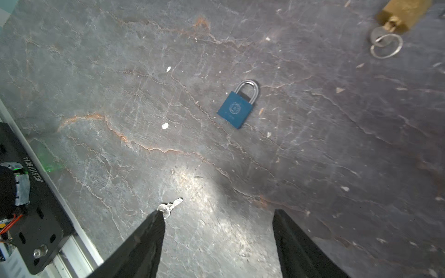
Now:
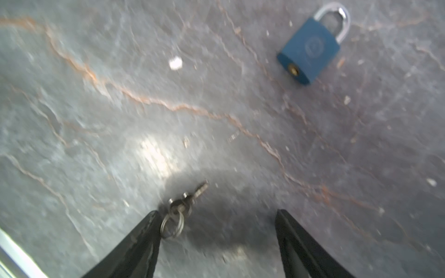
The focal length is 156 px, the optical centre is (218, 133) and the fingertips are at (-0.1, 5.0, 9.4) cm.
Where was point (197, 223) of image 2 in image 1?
[181, 223]
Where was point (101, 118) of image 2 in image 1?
[129, 161]
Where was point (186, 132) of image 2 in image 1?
[172, 165]
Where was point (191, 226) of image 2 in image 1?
[178, 225]
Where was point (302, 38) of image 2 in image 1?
[227, 103]
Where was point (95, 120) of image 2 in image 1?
[126, 163]
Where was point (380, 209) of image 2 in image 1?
[306, 211]
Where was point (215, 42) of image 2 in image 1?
[185, 111]
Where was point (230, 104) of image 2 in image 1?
[196, 145]
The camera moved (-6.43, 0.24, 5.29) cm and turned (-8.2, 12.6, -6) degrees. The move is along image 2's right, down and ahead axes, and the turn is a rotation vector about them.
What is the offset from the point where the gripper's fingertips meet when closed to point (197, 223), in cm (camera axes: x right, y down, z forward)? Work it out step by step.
In image 1: (181, 223)
Lens distortion: small
With the camera's turn undone = (181, 223) rotated by (8.2, -12.6, 6) degrees = (138, 195)
Parallax in x = 138 − 197 = -59 px
Pixels from centre = 138 − 218 = -80 px
Depth = (focal length × move right − pixels from centre × move ahead) ÷ parallax = (156 × (-6.43) − (-80) × 5.29) ÷ (-59) = (-1003.08 − (-423.2)) ÷ (-59) = -579.88 ÷ (-59) = 9.8 cm
Right of the camera ≈ -1.3 cm
Down from the camera ≈ 5.3 cm
From the fingertips = (right, down, depth) − fingertips = (-1.3, 5.3, 9.8) − (-0.1, 5.0, 9.4) = (-1.2, 0.3, 0.4) cm
Would the fingertips close on that exact spot? yes
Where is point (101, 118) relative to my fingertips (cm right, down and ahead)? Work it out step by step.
In image 1: (129, 161)
Lens distortion: small
With the camera's turn undone = (129, 161) rotated by (8.2, -12.6, 6) degrees = (76, 128)
Parallax in x = 76 − 101 = -25 px
Pixels from centre = 76 − 218 = -142 px
Depth = (focal length × move right − pixels from centre × move ahead) ÷ parallax = (156 × (-6.43) − (-142) × 5.29) ÷ (-25) = (-1003.08 − (-751.18)) ÷ (-25) = -251.9 ÷ (-25) = 10.1 cm
Right of the camera = (x − centre x) × depth ÷ focal length = (101 − 218) × 10.1 ÷ 156 = -7.6 cm
Down from the camera = (y − centre y) × depth ÷ focal length = (118 − 133) × 10.1 ÷ 156 = -1.0 cm
From the fingertips = (right, down, depth) − fingertips = (-7.6, -1.0, 10.1) − (-0.1, 5.0, 9.4) = (-7.5, -6.0, 0.7) cm
Would the fingertips close on that exact spot? no
